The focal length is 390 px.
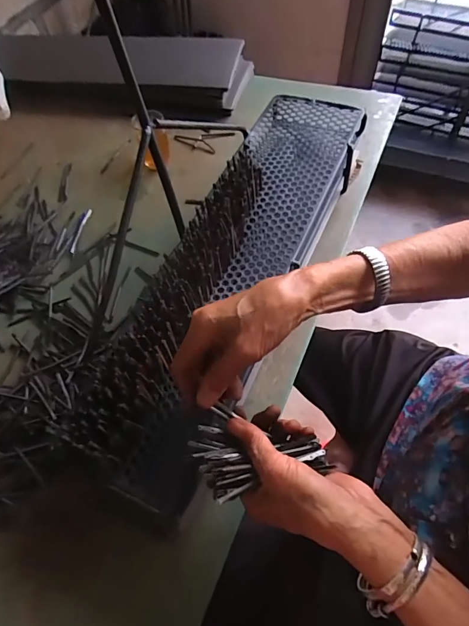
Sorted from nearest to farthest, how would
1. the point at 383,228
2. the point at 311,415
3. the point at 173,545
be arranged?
1. the point at 173,545
2. the point at 311,415
3. the point at 383,228

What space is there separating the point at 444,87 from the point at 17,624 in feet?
5.869

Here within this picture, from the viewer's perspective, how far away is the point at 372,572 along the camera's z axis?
9.72 inches

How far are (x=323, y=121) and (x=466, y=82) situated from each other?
3.691 ft

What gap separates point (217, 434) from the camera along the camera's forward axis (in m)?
0.330

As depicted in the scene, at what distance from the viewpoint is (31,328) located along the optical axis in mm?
547

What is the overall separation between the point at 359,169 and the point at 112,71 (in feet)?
1.944

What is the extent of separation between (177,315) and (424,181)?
4.257 feet

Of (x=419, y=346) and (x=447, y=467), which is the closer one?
(x=447, y=467)

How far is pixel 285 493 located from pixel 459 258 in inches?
10.40

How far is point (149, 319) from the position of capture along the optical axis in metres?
0.402

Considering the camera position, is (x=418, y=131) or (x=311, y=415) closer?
(x=311, y=415)

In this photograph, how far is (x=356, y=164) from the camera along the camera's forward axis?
669mm

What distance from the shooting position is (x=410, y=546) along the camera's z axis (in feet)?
0.839

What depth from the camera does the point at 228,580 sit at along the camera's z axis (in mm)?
409

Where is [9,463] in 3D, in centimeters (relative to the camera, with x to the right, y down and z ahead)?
(-25.5, 17.1, 42.4)

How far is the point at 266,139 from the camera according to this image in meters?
0.583

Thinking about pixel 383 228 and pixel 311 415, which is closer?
pixel 311 415

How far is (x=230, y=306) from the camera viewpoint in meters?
0.312

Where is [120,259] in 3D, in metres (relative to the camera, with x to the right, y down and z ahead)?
(-0.175, -0.080, 0.600)

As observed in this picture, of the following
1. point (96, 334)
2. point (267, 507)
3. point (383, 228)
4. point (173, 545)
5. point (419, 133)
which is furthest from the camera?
point (419, 133)

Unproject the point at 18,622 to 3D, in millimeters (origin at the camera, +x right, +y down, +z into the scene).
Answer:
(-212, 303, 357)

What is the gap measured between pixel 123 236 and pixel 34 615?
49.4 cm
